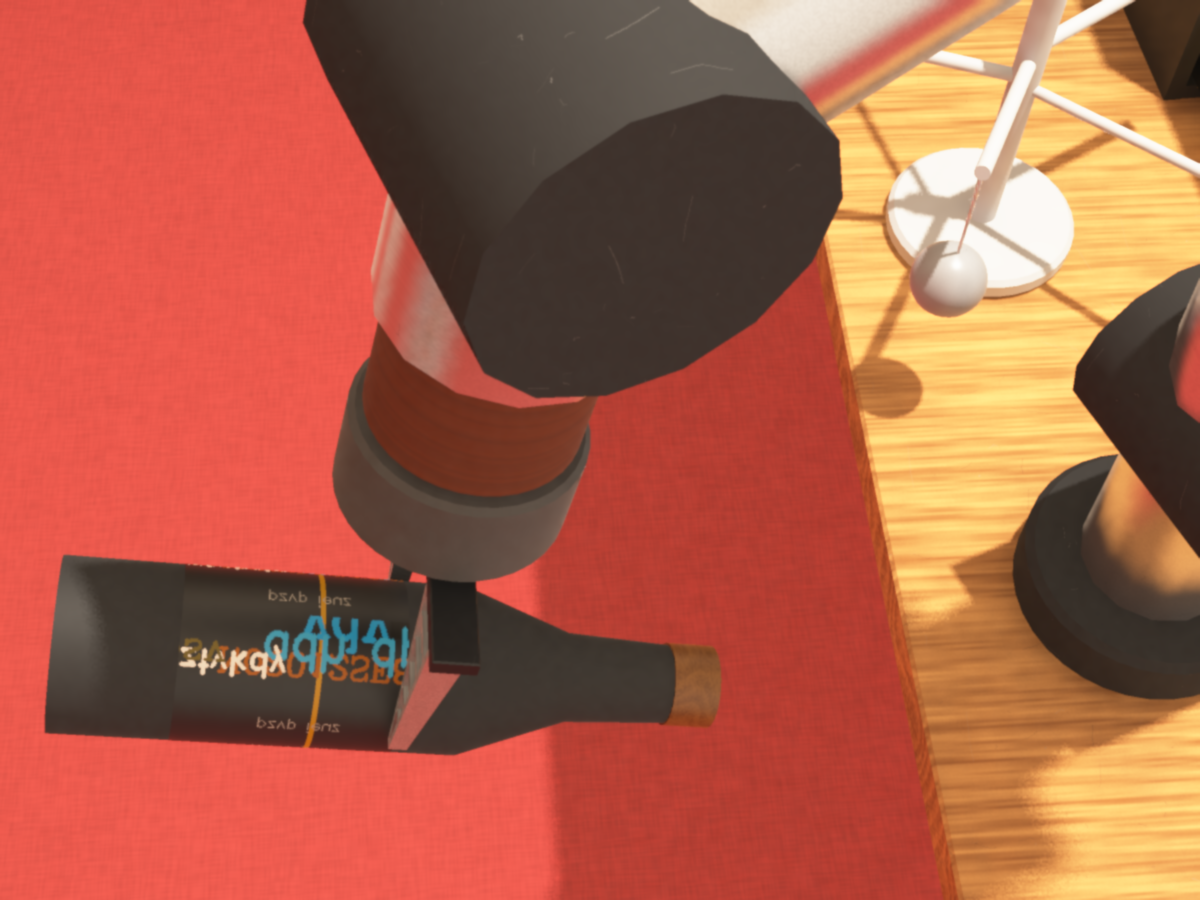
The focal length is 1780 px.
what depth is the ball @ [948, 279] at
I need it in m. approximately 0.892 m
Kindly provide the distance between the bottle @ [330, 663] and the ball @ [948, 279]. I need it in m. approximately 0.431 m
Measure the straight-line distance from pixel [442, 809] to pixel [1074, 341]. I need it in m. approximately 0.826 m
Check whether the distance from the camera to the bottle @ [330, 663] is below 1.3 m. yes
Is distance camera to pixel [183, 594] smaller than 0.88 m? yes
